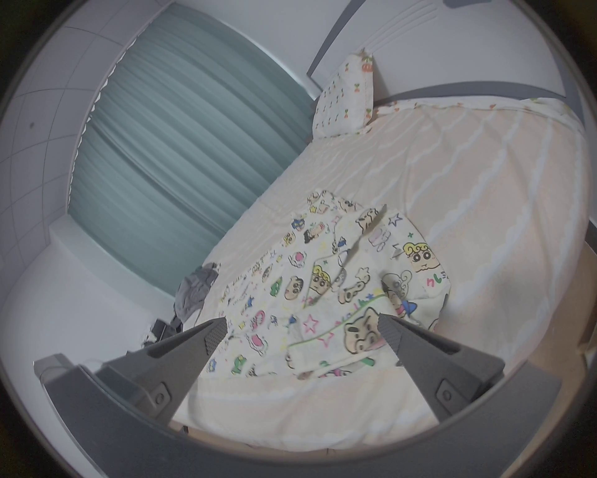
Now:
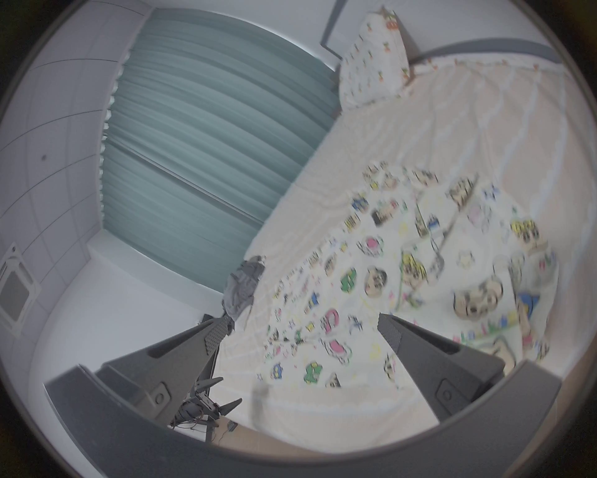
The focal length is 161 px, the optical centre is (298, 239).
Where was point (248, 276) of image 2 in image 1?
[201, 281]
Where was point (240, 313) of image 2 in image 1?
[189, 316]
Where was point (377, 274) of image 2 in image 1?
[296, 282]
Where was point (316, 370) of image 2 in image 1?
[241, 362]
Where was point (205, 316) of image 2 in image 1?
[157, 320]
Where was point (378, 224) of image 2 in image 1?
[306, 241]
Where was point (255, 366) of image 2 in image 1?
hidden
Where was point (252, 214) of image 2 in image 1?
[216, 223]
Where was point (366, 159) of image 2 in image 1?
[315, 186]
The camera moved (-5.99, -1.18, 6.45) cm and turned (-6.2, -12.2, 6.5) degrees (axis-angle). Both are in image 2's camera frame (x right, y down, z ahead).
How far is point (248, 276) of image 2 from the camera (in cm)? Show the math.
Match in image 1: (201, 281)
Lens distortion: too large to triangulate
Depth by eye ≈ 85.0 cm
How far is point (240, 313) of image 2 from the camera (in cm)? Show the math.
Match in image 1: (189, 316)
Lens distortion: too large to triangulate
Depth by eye ≈ 72.2 cm
